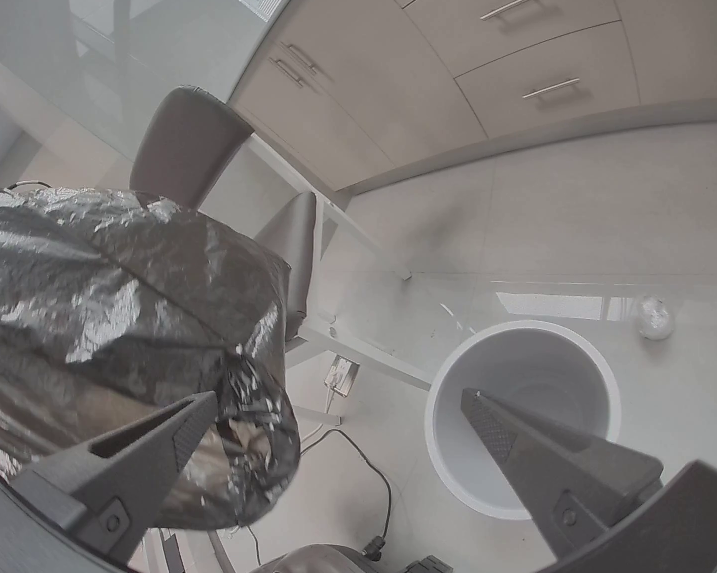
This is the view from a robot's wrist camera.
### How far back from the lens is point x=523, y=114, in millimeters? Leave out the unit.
552

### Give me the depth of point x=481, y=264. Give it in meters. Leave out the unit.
0.658

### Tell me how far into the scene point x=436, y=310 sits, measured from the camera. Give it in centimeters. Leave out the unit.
69.5

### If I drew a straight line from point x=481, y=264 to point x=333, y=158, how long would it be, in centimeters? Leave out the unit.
74.9

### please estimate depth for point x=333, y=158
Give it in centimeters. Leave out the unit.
102.4

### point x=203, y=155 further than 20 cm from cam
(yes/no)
Yes

